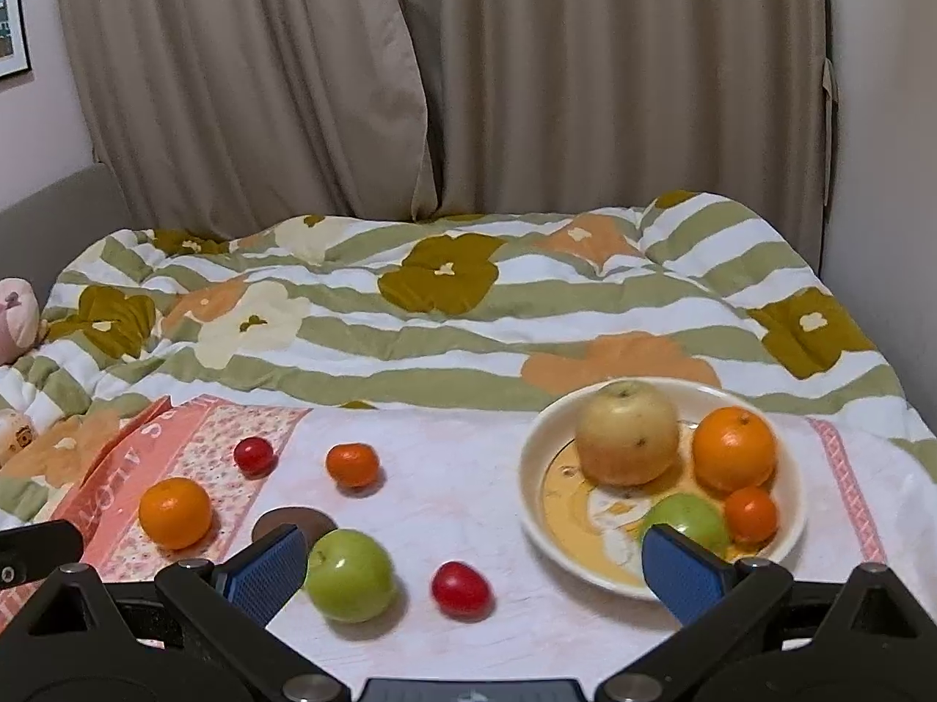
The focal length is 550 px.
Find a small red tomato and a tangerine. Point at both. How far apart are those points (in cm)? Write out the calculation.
Small red tomato: at (461, 590), depth ≈ 29.8 cm
Tangerine: at (353, 465), depth ≈ 38.6 cm
Difference in the image plane ≈ 9.9 cm
Depth difference = 38.6 − 29.8 = 8.8 cm
Distance = √(difference in the image plane² + depth difference²) = √(9.9² + 8.8²) = 13.2 cm
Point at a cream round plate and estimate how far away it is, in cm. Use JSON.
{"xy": [536, 507], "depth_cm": 34.5}
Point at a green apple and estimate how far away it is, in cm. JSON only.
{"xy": [351, 575], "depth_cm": 28.5}
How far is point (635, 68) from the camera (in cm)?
110.4
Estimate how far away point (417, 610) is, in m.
0.31
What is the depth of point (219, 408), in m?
0.51
